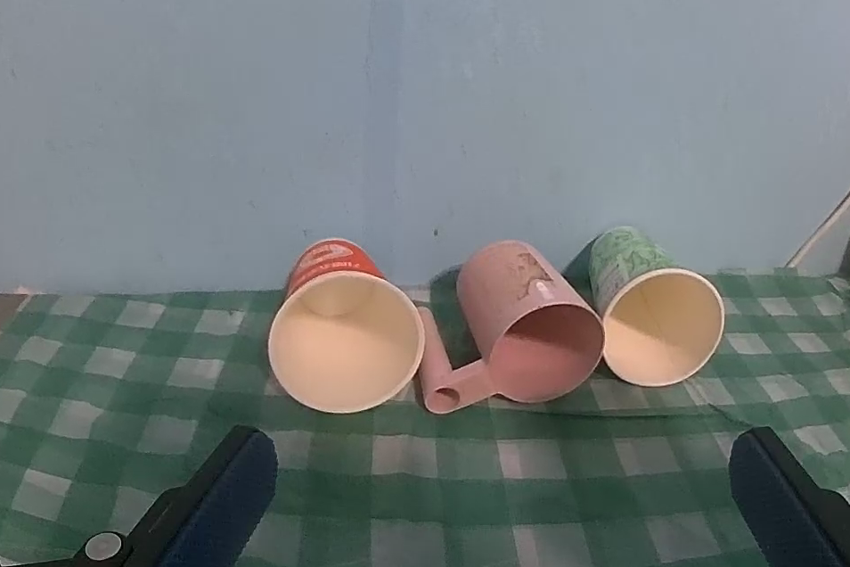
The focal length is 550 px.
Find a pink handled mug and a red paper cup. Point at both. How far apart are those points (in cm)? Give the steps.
Pink handled mug: at (535, 338), depth ≈ 36.7 cm
Red paper cup: at (344, 335), depth ≈ 35.9 cm
Difference in the image plane ≈ 12.9 cm
Depth difference = 36.7 − 35.9 = 0.8 cm
Straight-line distance = √(difference in the image plane² + depth difference²) = √(12.9² + 0.8²) = 12.9 cm
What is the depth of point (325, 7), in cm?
32.9
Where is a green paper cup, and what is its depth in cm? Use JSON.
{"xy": [652, 311], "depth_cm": 40.0}
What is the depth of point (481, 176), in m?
0.418
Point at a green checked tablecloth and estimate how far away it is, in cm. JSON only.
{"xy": [503, 560], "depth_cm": 23.6}
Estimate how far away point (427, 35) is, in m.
0.357
